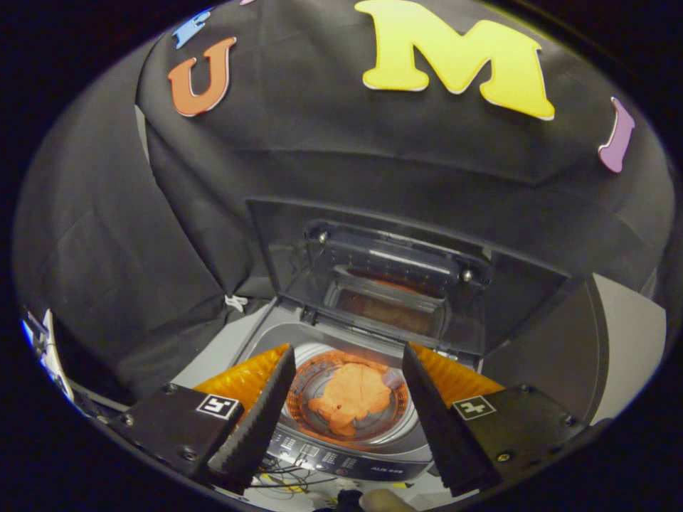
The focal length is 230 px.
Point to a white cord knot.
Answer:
(236,302)

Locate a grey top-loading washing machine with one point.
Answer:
[227,348]

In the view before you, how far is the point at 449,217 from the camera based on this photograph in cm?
49.5

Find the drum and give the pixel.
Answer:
(309, 380)

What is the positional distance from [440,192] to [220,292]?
1.13 metres

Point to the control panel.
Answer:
[348, 455]

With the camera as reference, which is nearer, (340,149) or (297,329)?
(297,329)

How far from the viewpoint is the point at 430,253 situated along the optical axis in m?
0.20

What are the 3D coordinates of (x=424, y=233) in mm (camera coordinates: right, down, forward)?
(74, -23, 194)

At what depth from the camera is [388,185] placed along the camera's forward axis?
49.0 cm

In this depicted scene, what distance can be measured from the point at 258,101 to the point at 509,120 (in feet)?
1.79

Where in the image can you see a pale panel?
(629, 341)

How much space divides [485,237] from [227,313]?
4.172 feet

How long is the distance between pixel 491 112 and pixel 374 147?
0.27 m

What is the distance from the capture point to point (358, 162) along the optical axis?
467 mm

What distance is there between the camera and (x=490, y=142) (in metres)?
0.32

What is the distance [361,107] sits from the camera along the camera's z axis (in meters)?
0.36

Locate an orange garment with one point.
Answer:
(351, 398)

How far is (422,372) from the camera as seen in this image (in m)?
0.10

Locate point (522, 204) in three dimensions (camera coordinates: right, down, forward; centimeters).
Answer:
(41.3, -13.9, 39.0)

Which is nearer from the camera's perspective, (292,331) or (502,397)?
(502,397)

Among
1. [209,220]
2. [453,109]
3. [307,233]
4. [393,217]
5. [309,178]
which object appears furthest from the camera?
[209,220]

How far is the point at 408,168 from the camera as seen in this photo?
1.440ft
